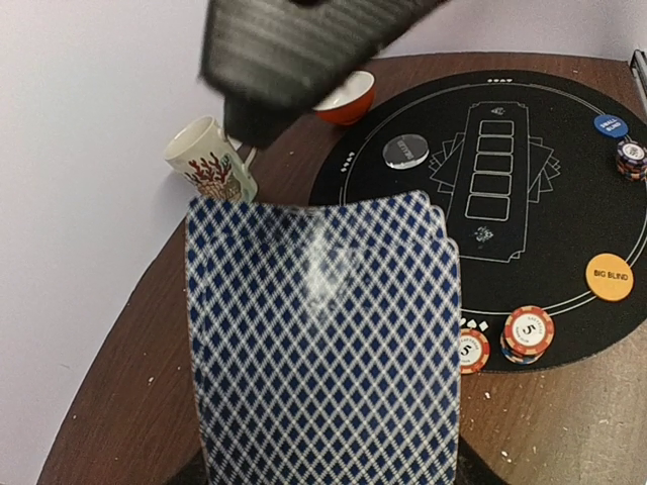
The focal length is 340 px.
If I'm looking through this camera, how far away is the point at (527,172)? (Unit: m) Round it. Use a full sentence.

Seen from the camera, the point at (527,172) lies at a depth of 0.34 metres.

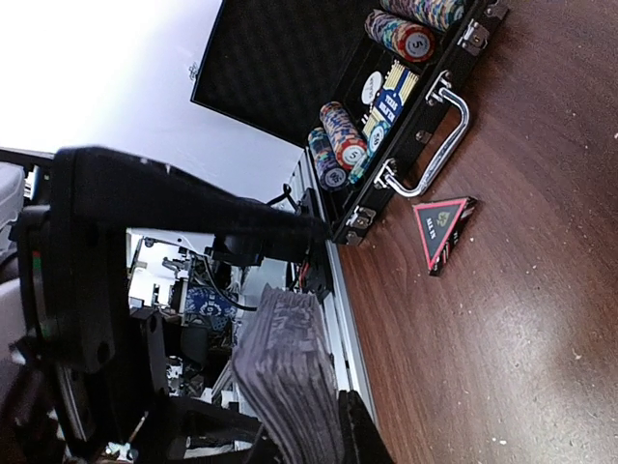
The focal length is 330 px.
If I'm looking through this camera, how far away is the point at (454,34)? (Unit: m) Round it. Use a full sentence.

Seen from the camera, the point at (454,34) lies at a depth of 0.22 metres.

